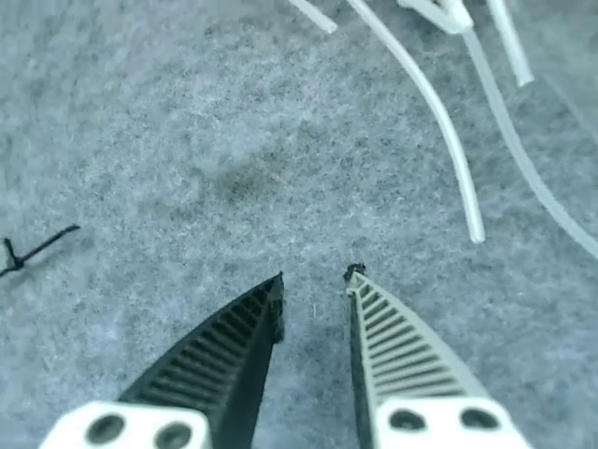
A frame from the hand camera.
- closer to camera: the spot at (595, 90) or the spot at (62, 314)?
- Of the spot at (595, 90) and the spot at (62, 314), nearest the camera position is the spot at (595, 90).
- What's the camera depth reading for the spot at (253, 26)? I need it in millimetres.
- The camera is separated from the spot at (253, 26) by 139 mm.
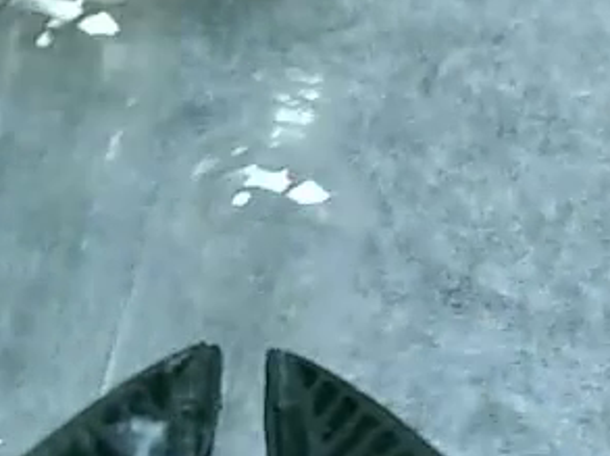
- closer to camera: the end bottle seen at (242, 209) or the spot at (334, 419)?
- Of the end bottle seen at (242, 209) and the spot at (334, 419), nearest the camera position is the spot at (334, 419).
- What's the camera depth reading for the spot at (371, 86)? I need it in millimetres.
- The camera is separated from the spot at (371, 86) by 218 mm.
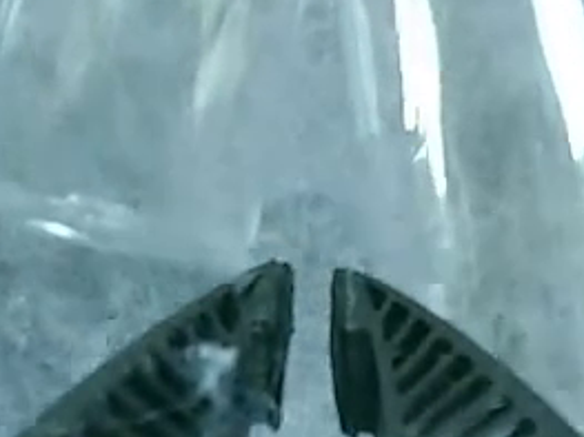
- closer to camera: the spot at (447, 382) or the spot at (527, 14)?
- Of the spot at (447, 382) and the spot at (527, 14), nearest the camera position is the spot at (447, 382).
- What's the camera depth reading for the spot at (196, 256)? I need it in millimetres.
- The camera is separated from the spot at (196, 256) by 159 mm.
